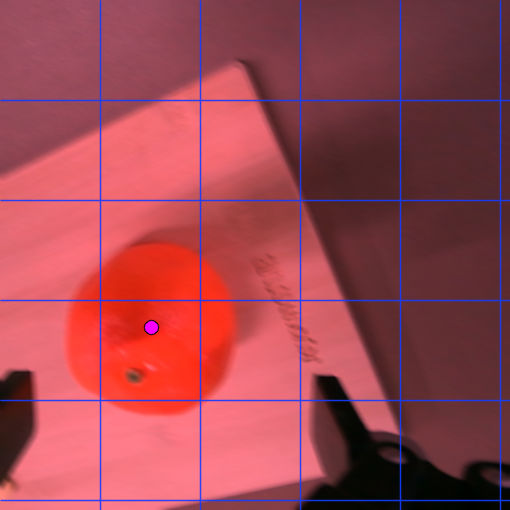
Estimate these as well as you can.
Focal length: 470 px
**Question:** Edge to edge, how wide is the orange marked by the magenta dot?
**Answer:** 70 millimeters.

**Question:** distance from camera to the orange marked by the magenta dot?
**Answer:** 179 millimeters.

